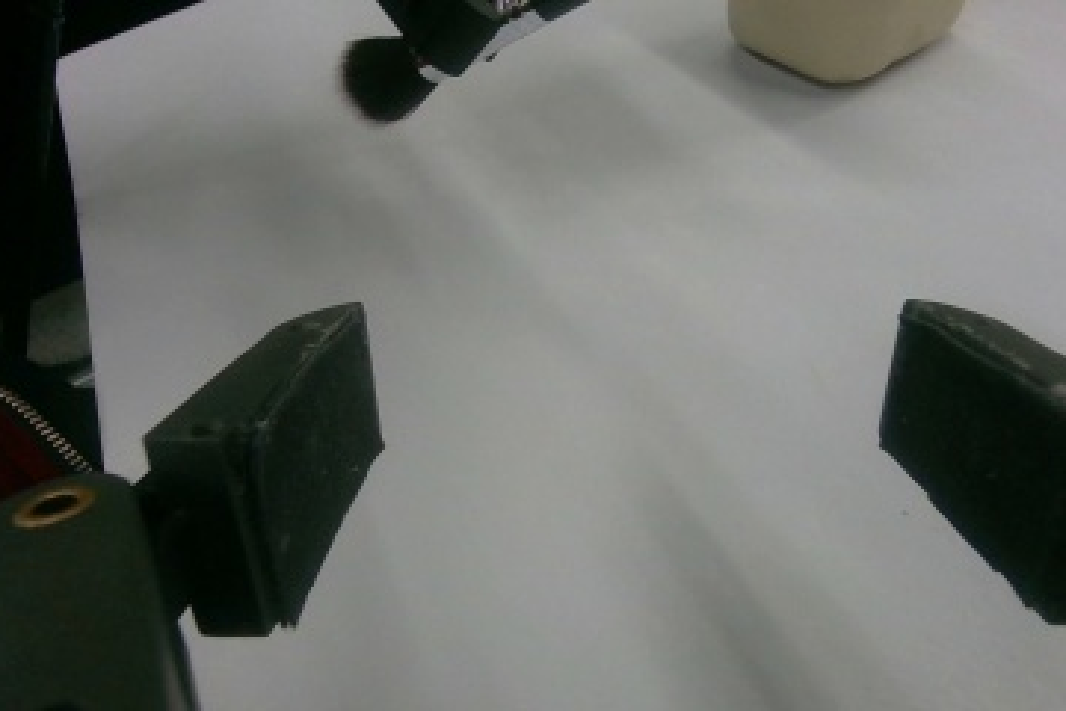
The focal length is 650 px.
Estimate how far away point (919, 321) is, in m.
0.09
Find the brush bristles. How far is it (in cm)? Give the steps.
Pixel: (380, 78)
Opposite edges: (357, 42), (407, 112)
Apparent span = √((407 − 357)² + (112 − 42)²) = 86 px
True span ≈ 2.6 cm
Distance from the camera = focal length × true span / apparent span = 650 × 2.6 / 86 = 19.7 cm
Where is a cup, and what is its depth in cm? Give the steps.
Pixel: (839, 34)
Opposite edges: (738, 42), (934, 42)
Apparent span = 934 − 738 = 196 px
True span ≈ 8.1 cm
Distance from the camera = focal length × true span / apparent span = 650 × 8.1 / 196 = 26.9 cm
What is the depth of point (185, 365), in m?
0.23
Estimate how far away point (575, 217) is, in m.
0.25
